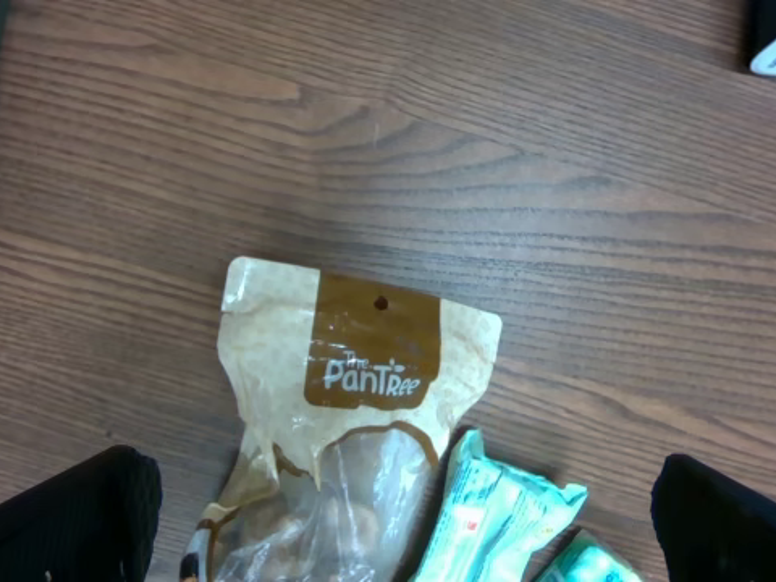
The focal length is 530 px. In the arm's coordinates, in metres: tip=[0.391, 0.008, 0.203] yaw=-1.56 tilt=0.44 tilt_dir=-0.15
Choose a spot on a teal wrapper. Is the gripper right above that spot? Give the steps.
Teal wrapper: at (508, 510)
Where the gripper would land: (374, 356)
Offset right in the picture ≈ 0.071 m
Offset up in the picture ≈ -0.084 m
Picture right, in the arm's axes = (cos(yaw), sin(yaw)) = (cos(-1.56), sin(-1.56)) = (0.011, -1.000)
Picture up, in the arm's axes = (-sin(yaw), cos(yaw)) = (1.000, 0.011)
Move = offset right * picture right + offset up * picture up = 0.071 * (0.011, -1.000) + (-0.084) * (1.000, 0.011) = (-0.083, -0.072) m
Goal = tip + move = (0.391, 0.008) + (-0.083, -0.072) = (0.308, -0.064) m
Distance to move = sqrt((-0.083)^2 + (-0.072)^2) = 0.110 m
Lined up (within 0.02 m)? 0.110 >= 0.02, so no
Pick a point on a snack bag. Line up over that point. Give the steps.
Snack bag: at (358, 358)
Where the gripper would land: (374, 356)
Offset right in the picture ≈ -0.008 m
Offset up in the picture ≈ -0.001 m
Picture right, in the arm's axes = (cos(yaw), sin(yaw)) = (cos(-1.56), sin(-1.56)) = (0.011, -1.000)
Picture up, in the arm's axes = (-sin(yaw), cos(yaw)) = (1.000, 0.011)
Move = offset right * picture right + offset up * picture up = -0.008 * (0.011, -1.000) + (-0.001) * (1.000, 0.011) = (-0.001, 0.008) m
Goal = tip + move = (0.391, 0.008) + (-0.001, 0.008) = (0.390, 0.016) m
Distance to move = sqrt((-0.001)^2 + 0.008^2) = 0.008 m
Lined up before moving (within 0.02 m)? 0.008 < 0.02, so yes
